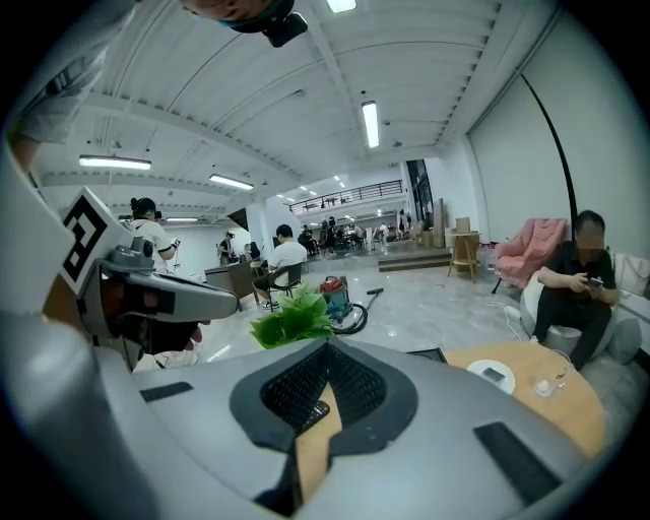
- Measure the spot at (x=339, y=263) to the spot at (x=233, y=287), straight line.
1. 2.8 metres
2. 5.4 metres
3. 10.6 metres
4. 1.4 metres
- 1
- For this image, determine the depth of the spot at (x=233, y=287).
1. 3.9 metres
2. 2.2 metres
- 2
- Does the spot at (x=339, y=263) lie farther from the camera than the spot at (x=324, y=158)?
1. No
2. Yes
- 2
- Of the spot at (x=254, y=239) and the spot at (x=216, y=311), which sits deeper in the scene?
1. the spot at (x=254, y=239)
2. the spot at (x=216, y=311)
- 1
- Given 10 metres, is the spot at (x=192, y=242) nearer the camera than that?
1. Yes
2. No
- 1
